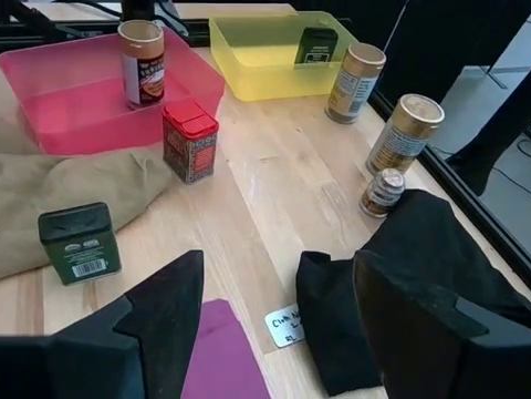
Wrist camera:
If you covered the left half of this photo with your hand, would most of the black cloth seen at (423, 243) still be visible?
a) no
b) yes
b)
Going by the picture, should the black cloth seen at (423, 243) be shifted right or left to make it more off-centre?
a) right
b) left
a)
